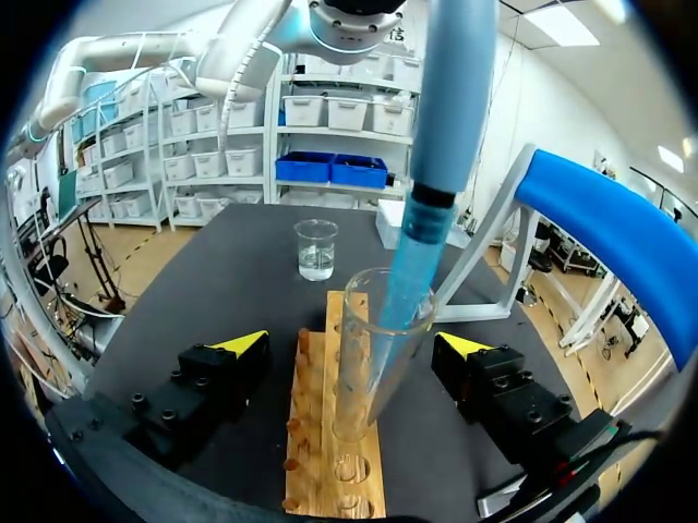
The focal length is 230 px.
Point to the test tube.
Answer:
(360, 381)

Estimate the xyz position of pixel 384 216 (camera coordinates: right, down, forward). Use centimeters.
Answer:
(6.5, -8.1, 48.1)

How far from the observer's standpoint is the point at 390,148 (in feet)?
6.749

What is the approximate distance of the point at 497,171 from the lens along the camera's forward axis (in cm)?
216.8

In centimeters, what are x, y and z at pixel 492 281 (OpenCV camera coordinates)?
(29.0, 5.7, 41.8)

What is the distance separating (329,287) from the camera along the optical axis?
36.1 centimetres

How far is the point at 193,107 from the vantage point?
1579mm

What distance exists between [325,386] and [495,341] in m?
0.274

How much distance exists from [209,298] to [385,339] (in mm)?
336

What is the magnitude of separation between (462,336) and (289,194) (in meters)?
1.952

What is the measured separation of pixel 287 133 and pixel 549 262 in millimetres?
2615

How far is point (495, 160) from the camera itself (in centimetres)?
210.2

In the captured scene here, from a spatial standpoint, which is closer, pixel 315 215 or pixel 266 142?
pixel 315 215

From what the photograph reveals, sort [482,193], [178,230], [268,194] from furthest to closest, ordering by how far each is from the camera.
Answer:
[482,193]
[178,230]
[268,194]

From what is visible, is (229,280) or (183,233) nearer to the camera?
(229,280)

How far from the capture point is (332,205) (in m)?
1.981

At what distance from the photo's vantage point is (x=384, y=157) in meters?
2.105

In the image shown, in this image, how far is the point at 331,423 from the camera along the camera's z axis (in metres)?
0.116
